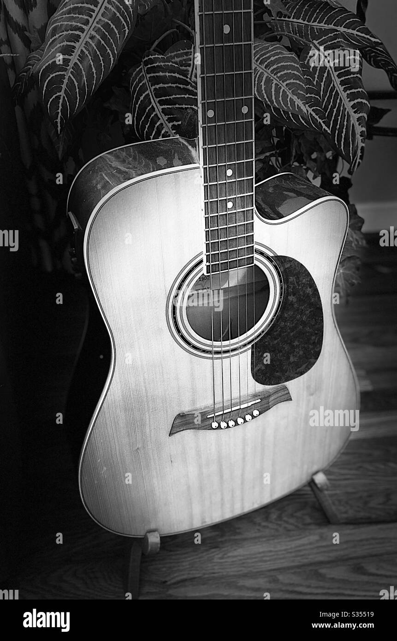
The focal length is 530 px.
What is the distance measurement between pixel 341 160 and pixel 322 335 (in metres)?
0.29

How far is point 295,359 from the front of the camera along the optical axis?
91 centimetres

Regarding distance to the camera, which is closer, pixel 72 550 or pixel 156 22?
pixel 156 22

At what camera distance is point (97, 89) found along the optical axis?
79cm

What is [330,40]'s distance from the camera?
789 millimetres

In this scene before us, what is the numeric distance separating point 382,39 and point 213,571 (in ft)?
2.97

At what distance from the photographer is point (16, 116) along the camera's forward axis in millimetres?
775

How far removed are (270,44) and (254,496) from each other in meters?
0.75

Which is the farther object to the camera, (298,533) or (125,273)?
(298,533)

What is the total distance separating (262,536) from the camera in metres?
0.97

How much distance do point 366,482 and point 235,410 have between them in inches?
11.9

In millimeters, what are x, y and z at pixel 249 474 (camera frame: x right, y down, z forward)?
(90, 274, 951)

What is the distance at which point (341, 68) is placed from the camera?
80cm

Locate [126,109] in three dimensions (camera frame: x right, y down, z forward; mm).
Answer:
(-107, -313, 796)

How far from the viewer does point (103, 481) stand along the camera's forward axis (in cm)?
86

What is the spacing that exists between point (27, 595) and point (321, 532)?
1.72 feet

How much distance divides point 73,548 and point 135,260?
52cm

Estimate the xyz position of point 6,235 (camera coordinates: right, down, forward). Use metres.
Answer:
(-0.29, -0.13, 0.81)

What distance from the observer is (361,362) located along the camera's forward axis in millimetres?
962

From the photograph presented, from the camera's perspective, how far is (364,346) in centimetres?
94
